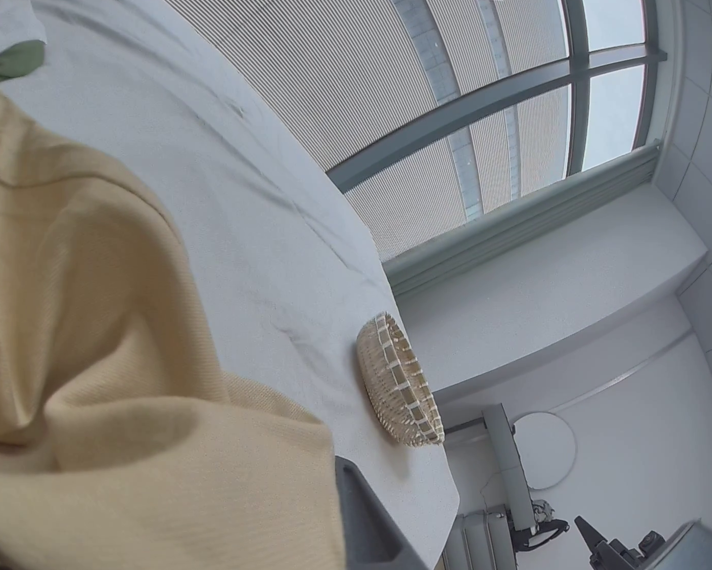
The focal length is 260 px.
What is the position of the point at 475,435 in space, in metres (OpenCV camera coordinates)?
(1.041, 1.220, 1.932)

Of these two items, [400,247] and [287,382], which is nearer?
[287,382]

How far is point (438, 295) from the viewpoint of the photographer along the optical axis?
1969 millimetres

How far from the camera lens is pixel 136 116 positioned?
21.4 cm

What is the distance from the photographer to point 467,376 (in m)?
1.664

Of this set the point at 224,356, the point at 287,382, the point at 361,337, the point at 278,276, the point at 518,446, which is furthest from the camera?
the point at 518,446

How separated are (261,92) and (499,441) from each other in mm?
2556

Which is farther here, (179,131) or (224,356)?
(179,131)

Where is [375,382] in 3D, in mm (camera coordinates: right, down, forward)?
(32, 147, 387)

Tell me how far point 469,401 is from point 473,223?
1.514 metres

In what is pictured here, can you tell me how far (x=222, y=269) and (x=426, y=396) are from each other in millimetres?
519

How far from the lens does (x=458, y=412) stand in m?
2.150

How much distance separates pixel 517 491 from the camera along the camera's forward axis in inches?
55.90

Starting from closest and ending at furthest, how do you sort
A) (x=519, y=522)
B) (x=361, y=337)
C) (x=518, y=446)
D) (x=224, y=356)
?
(x=224, y=356)
(x=361, y=337)
(x=519, y=522)
(x=518, y=446)

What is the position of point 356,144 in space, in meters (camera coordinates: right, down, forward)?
(0.013, -0.715, 1.294)

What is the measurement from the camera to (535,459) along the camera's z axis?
5.687 ft

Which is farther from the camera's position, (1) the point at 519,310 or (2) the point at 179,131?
(1) the point at 519,310

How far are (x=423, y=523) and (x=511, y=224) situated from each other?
179.2 cm

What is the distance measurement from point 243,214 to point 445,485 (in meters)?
0.876

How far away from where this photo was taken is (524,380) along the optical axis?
204.4 centimetres

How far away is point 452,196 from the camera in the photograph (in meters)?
1.562

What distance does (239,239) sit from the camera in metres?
0.304

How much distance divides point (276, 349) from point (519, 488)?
2.205m
